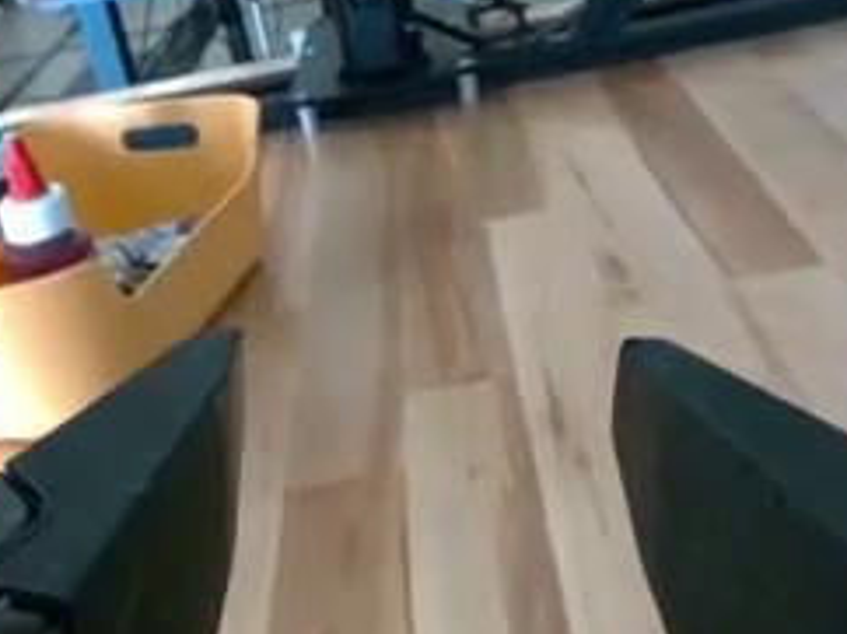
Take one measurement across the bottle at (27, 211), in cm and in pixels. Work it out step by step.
Actual size ~ 4.7 cm
Edges: (4, 162), (55, 270)
Size in pixels = sqrt((55 - 4)**2 + (270 - 162)**2) = 119 px
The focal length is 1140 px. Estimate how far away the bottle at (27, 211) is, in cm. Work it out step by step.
Distance from the camera = focal length * actual size / size in pixels = 1140 * 4.7 / 119 = 45.0 cm
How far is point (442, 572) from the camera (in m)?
0.35
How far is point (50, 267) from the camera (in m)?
0.45
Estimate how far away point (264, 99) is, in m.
0.79
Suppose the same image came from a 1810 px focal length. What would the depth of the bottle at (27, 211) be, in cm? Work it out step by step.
Distance from the camera = focal length * actual size / size in pixels = 1810 * 4.7 / 119 = 71.5 cm
